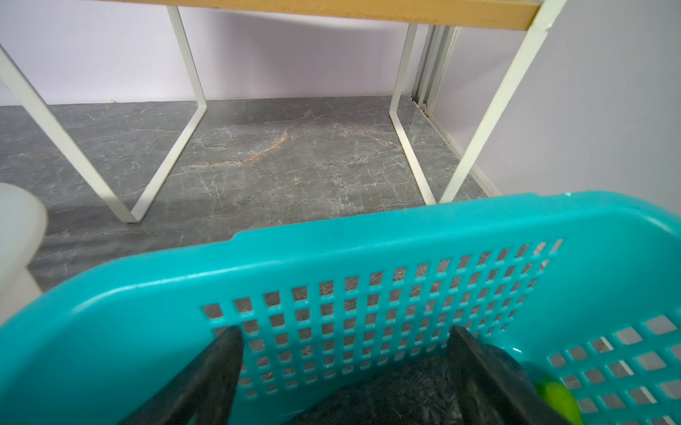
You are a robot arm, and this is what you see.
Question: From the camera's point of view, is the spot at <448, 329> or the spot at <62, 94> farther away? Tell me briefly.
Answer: The spot at <62, 94>, by depth.

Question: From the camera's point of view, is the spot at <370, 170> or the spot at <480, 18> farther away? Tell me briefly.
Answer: The spot at <370, 170>, by depth.

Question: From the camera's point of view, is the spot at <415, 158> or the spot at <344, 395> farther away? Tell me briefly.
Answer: The spot at <415, 158>, by depth.

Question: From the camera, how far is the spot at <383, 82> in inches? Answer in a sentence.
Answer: Its depth is about 17.3 in.

